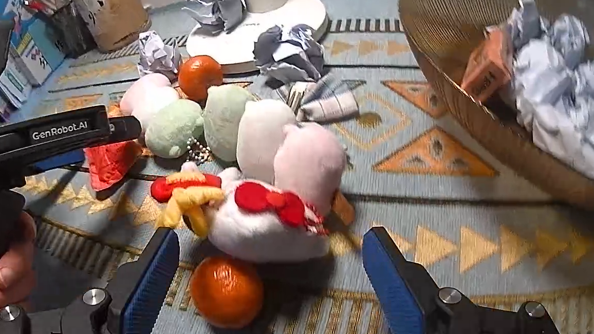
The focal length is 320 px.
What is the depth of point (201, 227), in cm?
13.7
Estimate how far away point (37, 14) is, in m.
0.418
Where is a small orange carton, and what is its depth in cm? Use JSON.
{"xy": [488, 69], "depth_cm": 17.1}
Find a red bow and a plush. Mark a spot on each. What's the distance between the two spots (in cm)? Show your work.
Red bow: pixel (252, 197), depth ≈ 13.0 cm
Plush: pixel (226, 104), depth ≈ 20.4 cm
Difference in the image plane ≈ 5.3 cm
Depth difference = 20.4 - 13.0 = 7.4 cm
Straight-line distance = sqrt(difference in the image plane^2 + depth difference^2) = sqrt(5.3^2 + 7.4^2) = 9.1 cm
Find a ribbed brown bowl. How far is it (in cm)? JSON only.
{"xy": [448, 4], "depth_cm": 23.0}
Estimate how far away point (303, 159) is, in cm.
16.1
